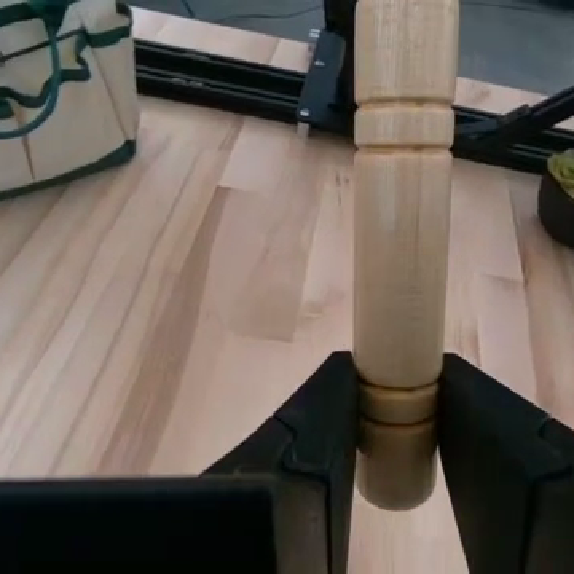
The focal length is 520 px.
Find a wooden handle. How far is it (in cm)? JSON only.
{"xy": [407, 29], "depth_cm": 8.2}
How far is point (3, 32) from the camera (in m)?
0.324
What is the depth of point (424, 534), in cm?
29.8
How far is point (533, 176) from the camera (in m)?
0.555
